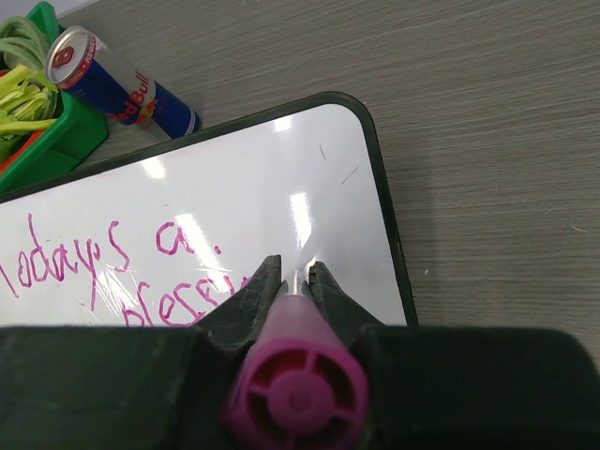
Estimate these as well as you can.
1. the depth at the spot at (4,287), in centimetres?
25.1 cm
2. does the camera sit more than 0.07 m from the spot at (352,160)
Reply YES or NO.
YES
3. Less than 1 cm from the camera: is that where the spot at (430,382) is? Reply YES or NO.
NO
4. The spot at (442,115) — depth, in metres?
0.282 m
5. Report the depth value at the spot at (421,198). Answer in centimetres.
27.4 cm
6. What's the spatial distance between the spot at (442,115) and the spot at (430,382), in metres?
0.287 m
